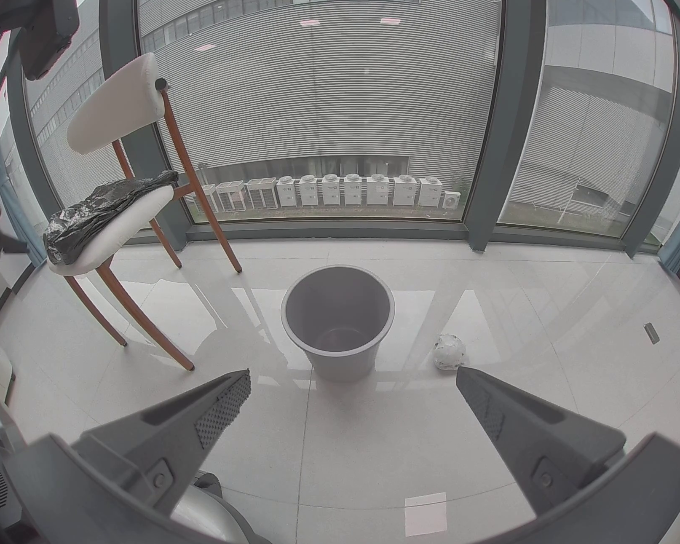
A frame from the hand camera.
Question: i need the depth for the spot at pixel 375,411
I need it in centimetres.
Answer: Around 46 centimetres

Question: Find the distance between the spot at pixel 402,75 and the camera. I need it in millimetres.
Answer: Around 553 millimetres

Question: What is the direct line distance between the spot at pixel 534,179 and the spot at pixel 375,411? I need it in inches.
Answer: Around 43 inches

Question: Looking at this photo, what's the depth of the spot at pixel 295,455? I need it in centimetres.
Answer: Around 40 centimetres

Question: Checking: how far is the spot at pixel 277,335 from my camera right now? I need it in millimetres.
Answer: Around 623 millimetres

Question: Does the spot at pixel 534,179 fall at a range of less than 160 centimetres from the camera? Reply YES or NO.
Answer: YES

